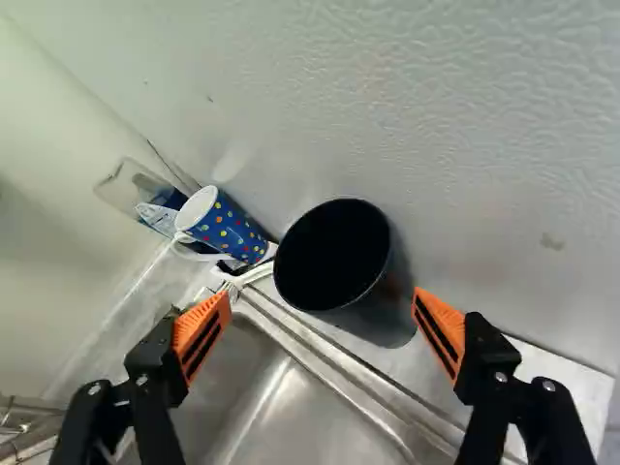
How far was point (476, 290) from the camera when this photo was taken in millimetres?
185

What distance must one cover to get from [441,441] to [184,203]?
1.540 ft

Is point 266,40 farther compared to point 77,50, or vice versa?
point 77,50

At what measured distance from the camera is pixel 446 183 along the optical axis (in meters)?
0.112

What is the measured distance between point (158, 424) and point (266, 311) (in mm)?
293

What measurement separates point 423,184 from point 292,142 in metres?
0.089

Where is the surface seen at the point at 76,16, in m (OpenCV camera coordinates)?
(-0.193, -0.179, 0.168)

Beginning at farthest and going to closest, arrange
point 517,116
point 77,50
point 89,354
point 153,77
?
point 89,354
point 77,50
point 153,77
point 517,116

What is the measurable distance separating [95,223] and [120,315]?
0.176m

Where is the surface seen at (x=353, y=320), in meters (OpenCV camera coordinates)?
(0.022, 0.052, 0.152)

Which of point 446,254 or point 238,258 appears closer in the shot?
point 446,254

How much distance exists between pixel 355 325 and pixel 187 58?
0.204m

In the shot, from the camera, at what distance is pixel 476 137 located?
0.282 ft

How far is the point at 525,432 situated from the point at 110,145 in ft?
1.900

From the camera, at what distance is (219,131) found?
0.666 feet

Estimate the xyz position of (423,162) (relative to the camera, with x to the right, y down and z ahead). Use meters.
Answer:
(0.050, -0.038, 0.109)

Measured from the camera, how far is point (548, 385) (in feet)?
0.325

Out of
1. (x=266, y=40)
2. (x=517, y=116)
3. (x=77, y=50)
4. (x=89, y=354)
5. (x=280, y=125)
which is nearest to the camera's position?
(x=517, y=116)

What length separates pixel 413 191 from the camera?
130 mm

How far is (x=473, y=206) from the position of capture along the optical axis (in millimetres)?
115

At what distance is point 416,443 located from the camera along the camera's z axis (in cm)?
20.9

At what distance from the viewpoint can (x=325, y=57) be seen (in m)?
0.092
